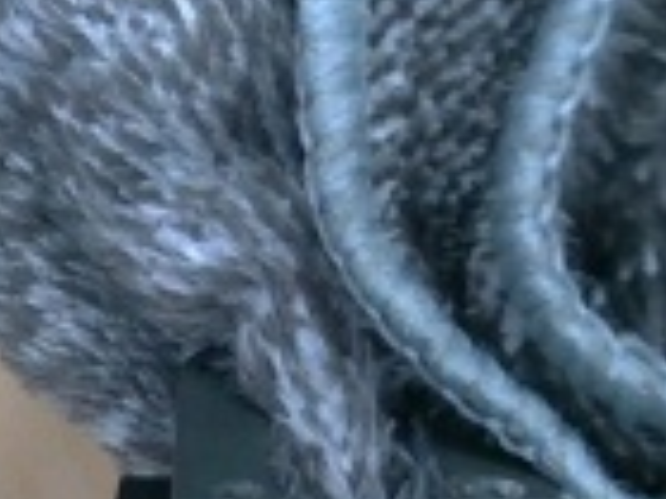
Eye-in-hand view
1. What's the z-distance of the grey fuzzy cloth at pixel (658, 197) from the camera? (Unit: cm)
9.2 cm.
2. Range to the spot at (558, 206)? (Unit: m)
0.090 m.
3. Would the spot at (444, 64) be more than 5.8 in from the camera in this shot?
Nope.
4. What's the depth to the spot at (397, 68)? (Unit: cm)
9.1 cm.
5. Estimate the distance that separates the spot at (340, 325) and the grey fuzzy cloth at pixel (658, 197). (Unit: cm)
2.9 cm.
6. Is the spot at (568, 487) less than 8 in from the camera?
Yep.
